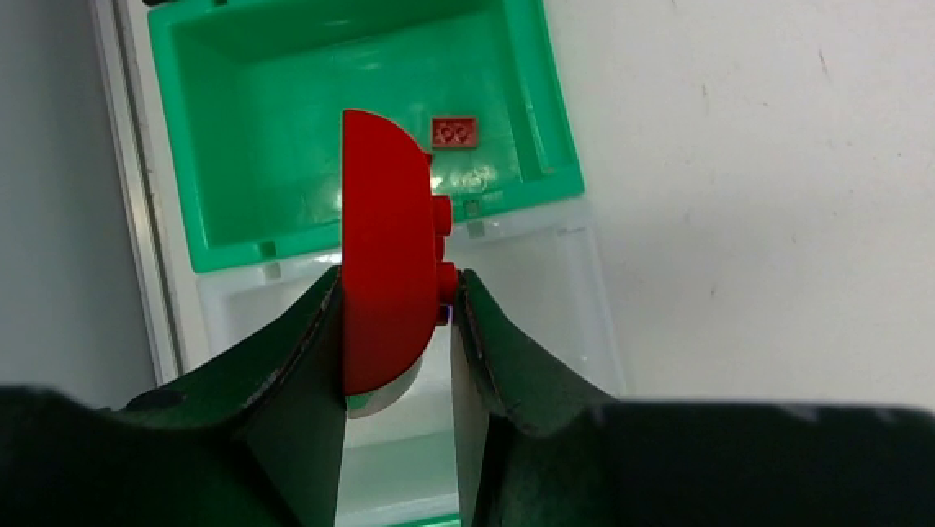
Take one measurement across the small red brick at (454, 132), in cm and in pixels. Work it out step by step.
Real size ≈ 2.4 cm
Edge pixels: (432, 132), (476, 132)
Size in pixels = 476 − 432 = 44 px
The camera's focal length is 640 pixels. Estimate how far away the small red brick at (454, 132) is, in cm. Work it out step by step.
Depth = focal length × real size / size in pixels = 640 × 2.4 / 44 = 34.9 cm
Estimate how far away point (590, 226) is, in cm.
34.2
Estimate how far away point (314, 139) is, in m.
0.35
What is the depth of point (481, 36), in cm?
34.5
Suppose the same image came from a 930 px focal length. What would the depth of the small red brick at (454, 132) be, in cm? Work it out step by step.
Depth = focal length × real size / size in pixels = 930 × 2.4 / 44 = 50.7 cm
